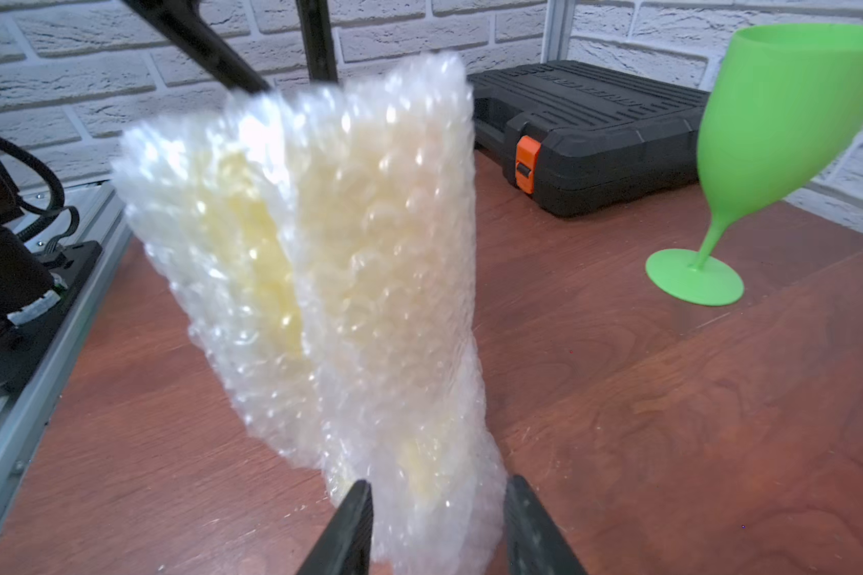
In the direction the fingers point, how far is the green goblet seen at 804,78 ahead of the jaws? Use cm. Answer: Looks like 13.8 cm.
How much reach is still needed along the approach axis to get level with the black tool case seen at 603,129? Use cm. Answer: Approx. 32.3 cm.
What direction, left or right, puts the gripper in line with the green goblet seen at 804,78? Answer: For the green goblet seen at 804,78, it's right.
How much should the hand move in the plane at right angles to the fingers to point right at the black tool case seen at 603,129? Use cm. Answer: Approximately 15.9 cm right and 7.8 cm up.
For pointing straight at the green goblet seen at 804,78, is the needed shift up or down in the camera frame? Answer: Shift up.
